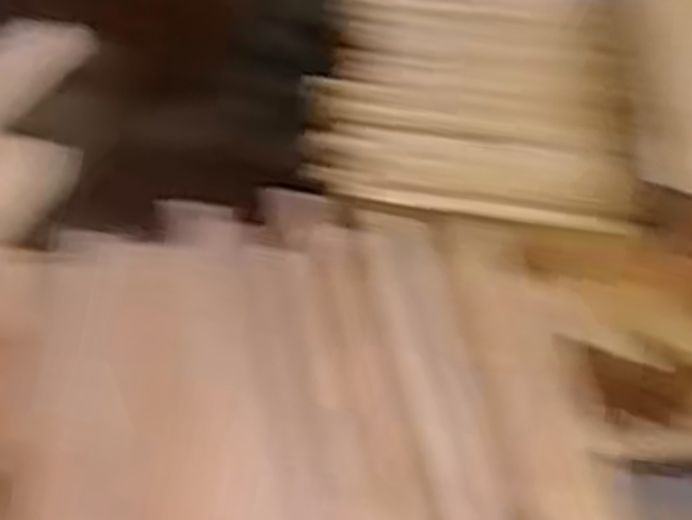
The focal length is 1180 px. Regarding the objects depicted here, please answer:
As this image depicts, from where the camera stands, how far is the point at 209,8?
2.377m

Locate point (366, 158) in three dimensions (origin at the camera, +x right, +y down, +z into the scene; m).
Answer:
(0.017, -0.081, 0.948)

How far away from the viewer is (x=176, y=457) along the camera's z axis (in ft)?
2.219

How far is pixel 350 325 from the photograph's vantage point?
0.799 m

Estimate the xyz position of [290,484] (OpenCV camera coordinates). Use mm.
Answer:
(-31, 127, 675)

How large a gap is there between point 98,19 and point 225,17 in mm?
258

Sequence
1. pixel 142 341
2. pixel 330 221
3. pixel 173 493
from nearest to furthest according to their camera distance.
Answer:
pixel 173 493, pixel 142 341, pixel 330 221

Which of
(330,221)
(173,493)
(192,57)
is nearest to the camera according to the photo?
(173,493)

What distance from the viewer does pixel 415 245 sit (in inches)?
34.93

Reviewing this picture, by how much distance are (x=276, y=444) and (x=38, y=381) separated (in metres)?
0.144

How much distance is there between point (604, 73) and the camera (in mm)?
1046

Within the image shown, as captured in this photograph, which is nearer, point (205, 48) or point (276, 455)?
point (276, 455)

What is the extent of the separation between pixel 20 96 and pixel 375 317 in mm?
292

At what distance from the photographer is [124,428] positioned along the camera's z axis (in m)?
0.689

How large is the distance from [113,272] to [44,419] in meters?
0.154

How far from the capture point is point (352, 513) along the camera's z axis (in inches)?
26.16

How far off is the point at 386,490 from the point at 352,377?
9.4cm

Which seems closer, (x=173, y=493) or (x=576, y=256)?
(x=173, y=493)

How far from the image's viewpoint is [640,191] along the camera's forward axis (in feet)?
3.015

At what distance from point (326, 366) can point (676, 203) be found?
1.053 ft

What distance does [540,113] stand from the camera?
998 millimetres

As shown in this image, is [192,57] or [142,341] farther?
[192,57]

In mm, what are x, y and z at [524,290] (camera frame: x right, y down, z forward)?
(132, 23, 878)
